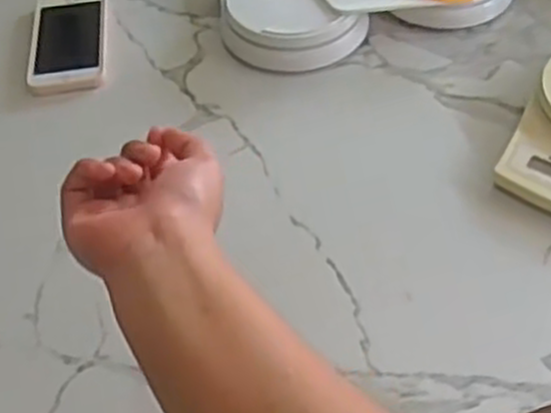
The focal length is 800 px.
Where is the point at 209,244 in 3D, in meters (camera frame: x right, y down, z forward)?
(-0.030, 0.017, 0.383)

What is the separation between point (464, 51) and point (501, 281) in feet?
0.838

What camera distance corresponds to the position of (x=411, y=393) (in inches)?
21.12

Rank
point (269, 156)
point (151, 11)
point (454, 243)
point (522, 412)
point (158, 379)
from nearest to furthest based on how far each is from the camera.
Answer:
point (158, 379) < point (522, 412) < point (454, 243) < point (269, 156) < point (151, 11)

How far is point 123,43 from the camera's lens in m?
0.788

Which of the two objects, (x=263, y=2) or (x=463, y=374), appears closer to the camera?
(x=463, y=374)

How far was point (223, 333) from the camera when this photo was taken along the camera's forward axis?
0.348 meters

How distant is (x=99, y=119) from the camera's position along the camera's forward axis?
28.31 inches

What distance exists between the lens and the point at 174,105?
0.728 metres

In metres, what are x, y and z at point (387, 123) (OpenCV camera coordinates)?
(0.099, -0.073, 0.696)

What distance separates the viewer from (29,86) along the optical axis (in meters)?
0.754

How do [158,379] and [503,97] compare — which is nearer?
[158,379]

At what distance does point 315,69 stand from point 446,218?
21.8 cm

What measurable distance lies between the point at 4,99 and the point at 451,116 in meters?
0.401

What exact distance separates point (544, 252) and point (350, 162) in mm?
175

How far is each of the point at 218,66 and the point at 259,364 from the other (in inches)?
18.55

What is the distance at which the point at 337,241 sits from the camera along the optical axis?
62.1 cm

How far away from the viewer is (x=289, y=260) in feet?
2.009

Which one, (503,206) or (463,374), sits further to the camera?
(503,206)

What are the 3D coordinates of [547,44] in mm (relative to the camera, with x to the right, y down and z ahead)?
(264, -156, 746)

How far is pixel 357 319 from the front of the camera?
0.578 metres

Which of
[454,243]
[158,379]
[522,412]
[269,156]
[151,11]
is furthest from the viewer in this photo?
[151,11]

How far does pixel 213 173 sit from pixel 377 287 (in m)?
0.216
